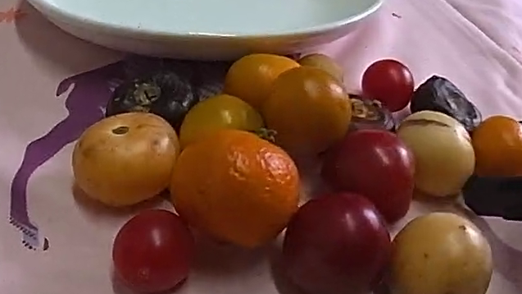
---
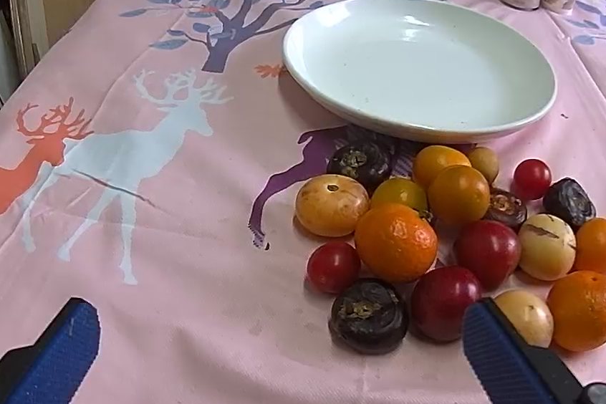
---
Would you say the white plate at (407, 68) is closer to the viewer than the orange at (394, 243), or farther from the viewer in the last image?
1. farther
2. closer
1
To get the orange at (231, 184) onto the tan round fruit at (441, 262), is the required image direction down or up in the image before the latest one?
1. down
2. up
1
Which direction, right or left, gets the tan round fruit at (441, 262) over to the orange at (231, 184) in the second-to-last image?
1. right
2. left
2
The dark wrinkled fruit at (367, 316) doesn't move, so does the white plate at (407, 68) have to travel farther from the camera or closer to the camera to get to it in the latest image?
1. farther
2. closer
2
